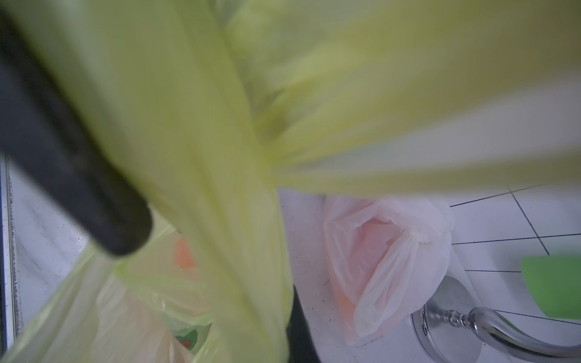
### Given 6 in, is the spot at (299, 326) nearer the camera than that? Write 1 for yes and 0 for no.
1

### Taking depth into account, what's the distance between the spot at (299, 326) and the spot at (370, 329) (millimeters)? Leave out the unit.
240

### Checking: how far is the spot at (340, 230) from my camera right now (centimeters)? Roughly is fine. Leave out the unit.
31

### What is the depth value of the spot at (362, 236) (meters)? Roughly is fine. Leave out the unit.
0.31

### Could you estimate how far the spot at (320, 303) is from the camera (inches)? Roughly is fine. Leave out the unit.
13

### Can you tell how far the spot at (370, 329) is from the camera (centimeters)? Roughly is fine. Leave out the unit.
24

